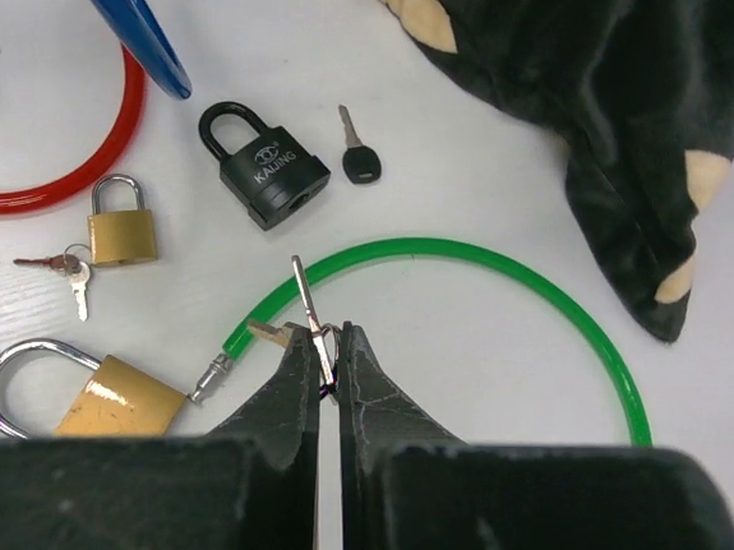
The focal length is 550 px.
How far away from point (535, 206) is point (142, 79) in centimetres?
29.6

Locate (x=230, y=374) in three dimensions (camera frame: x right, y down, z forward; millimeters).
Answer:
(-82, 60, 328)

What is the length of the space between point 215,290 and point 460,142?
0.710 feet

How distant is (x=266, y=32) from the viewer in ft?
1.32

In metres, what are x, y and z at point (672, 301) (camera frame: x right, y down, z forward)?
(0.223, 0.020, 0.414)

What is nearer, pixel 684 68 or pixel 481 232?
pixel 684 68

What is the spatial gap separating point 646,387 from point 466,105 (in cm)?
25.0

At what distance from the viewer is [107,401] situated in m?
0.29

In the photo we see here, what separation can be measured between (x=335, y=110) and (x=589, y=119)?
0.18 meters

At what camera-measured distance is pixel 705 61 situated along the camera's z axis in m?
0.34

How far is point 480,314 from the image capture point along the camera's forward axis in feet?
1.27

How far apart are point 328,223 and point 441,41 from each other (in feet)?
0.56

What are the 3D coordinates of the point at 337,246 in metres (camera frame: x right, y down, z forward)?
(-0.020, -0.019, 0.371)

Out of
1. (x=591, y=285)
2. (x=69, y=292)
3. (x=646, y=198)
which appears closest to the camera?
(x=69, y=292)

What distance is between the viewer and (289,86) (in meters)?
0.39

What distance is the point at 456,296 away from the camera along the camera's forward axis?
15.21 inches

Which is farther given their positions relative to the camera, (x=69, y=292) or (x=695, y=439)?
(x=695, y=439)

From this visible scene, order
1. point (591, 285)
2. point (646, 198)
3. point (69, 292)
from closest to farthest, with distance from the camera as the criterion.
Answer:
point (69, 292) < point (646, 198) < point (591, 285)

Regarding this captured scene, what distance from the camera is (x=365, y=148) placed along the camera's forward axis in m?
0.39

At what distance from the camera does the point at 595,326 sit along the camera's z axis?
403 millimetres

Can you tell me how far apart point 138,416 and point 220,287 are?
90 millimetres

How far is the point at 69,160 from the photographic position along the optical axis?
13.13 inches

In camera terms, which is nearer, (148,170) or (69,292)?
(69,292)
